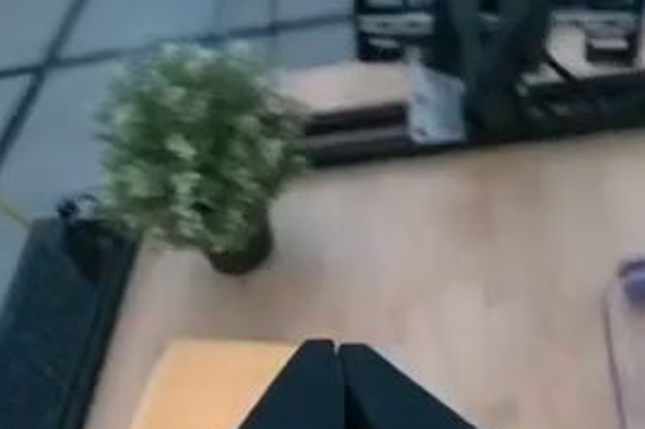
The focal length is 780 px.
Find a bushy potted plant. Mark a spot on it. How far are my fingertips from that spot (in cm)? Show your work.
Where the fingertips would meet: pixel (345, 384), depth ≈ 11.0 cm
Bushy potted plant: pixel (200, 124), depth ≈ 57.6 cm
Ahead = object depth − fingertip depth = 57.6 − 11.0 = 46.6 cm
Right of the fingertips ≈ -6.3 cm
Down from the fingertips ≈ -11.0 cm
Total distance = √(ahead² + right² + down²) = √(46.6² + (-6.3)² + (-11.0)²) = 48.3 cm
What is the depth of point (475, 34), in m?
0.458
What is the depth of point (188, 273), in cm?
74.1
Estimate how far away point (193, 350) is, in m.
0.652
